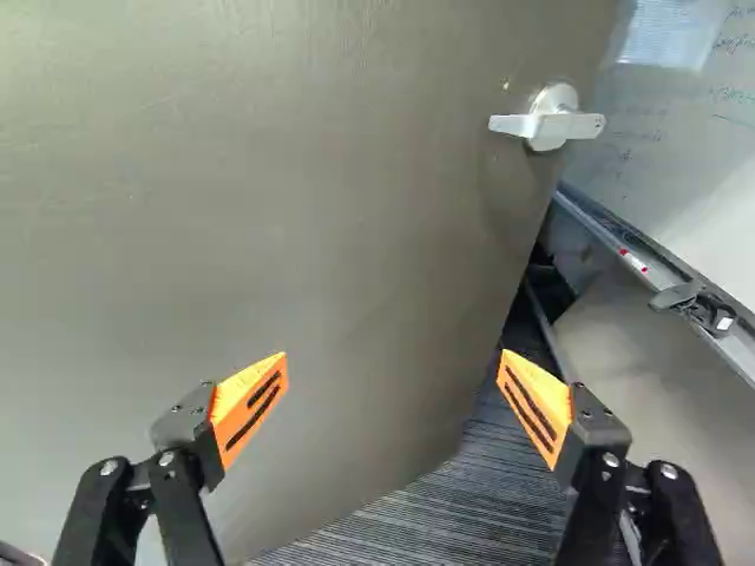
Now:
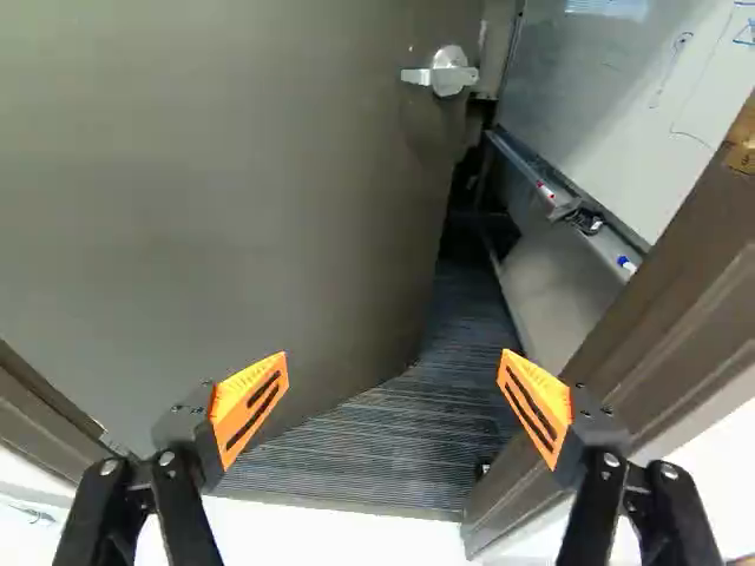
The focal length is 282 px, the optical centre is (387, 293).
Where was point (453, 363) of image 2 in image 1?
[500, 462]
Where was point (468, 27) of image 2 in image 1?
[586, 64]
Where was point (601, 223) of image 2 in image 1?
[731, 321]
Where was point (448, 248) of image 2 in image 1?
hidden
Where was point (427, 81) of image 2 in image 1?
[529, 131]
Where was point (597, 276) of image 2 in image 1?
[706, 378]
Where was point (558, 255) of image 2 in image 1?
[638, 334]
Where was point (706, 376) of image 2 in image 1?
out of view
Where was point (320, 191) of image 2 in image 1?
[358, 273]
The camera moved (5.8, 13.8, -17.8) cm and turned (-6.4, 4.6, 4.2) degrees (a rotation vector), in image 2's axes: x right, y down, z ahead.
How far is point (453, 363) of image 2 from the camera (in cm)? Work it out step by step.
Match in image 1: (500, 462)
Lens distortion: small
With the camera's turn undone = (500, 462) rotated by (6.4, -4.6, -4.2) degrees = (479, 411)
Parallax in y = 411 − 363 = 48 px
Pixels from centre = 411 − 293 = 118 px
Depth = (focal length × move down − pixels from centre × move ahead) ÷ parallax = (282 × 13.8 − 118 × (-17.8)) ÷ 48 = (3891.6 − (-2100.4)) ÷ 48 = 5992 ÷ 48 = 124.8 cm
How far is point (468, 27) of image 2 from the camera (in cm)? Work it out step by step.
Match in image 1: (586, 64)
Lens distortion: small
With the camera's turn undone = (586, 64) rotated by (6.4, -4.6, -4.2) degrees = (554, 6)
Parallax in x = 554 − 468 = 86 px
Pixels from centre = 554 − 387 = 167 px
Depth = (focal length × move right − pixels from centre × move ahead) ÷ parallax = (282 × 5.8 − 167 × (-17.8)) ÷ 86 = (1635.6 − (-2972.6)) ÷ 86 = 4608.2 ÷ 86 = 53.6 cm
